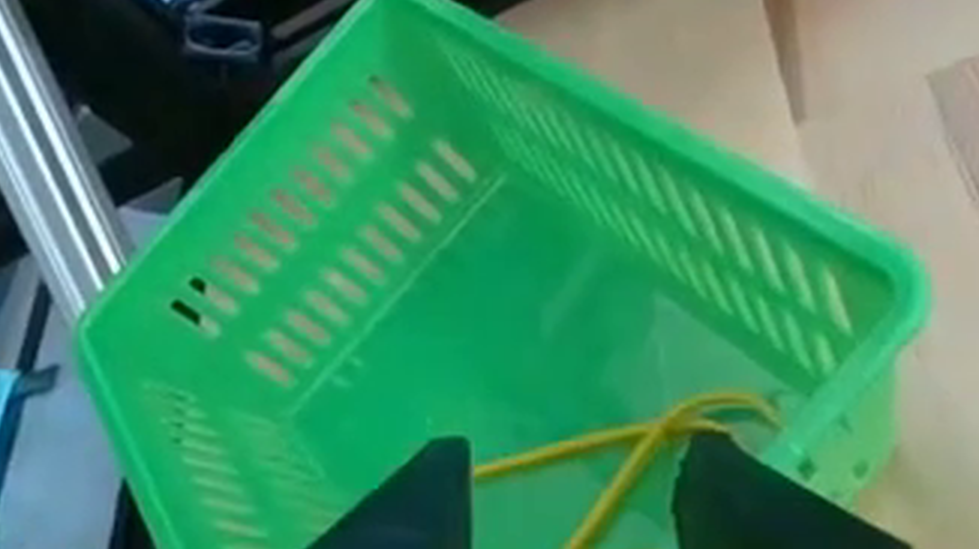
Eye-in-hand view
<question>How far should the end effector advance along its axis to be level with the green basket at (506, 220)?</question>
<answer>14.1 centimetres</answer>
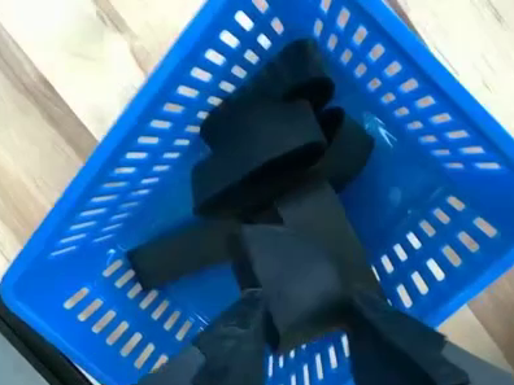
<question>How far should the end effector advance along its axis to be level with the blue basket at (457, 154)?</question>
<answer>4.4 centimetres</answer>
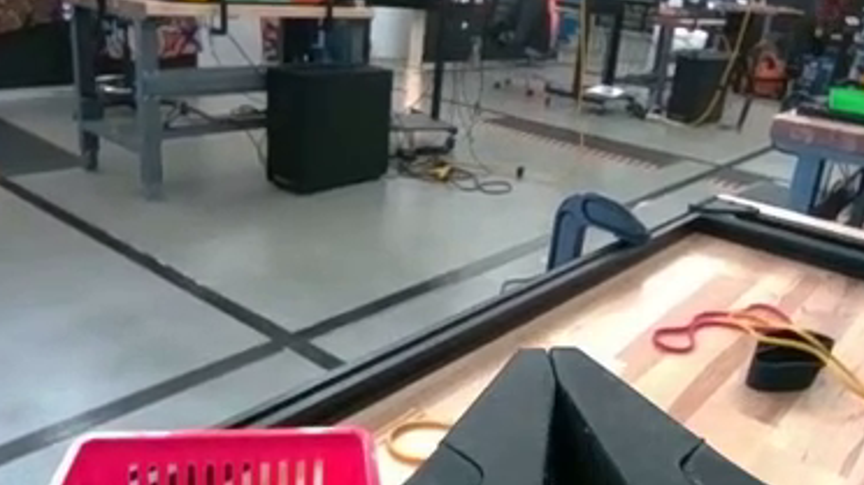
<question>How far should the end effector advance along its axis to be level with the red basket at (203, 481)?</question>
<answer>14.6 centimetres</answer>
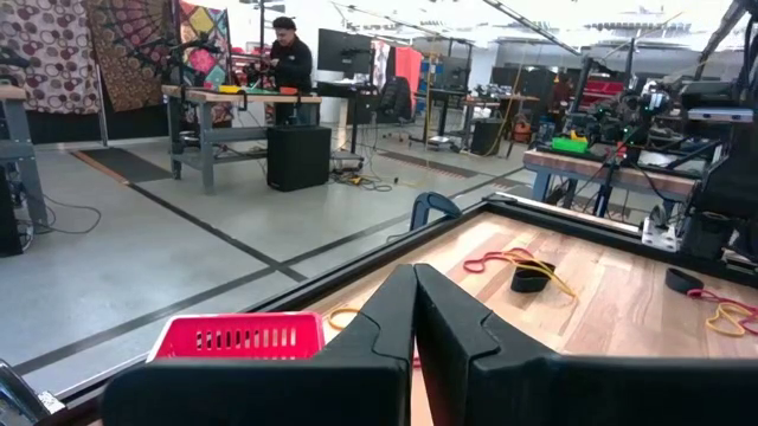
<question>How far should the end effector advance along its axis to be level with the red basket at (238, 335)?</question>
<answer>14.6 centimetres</answer>
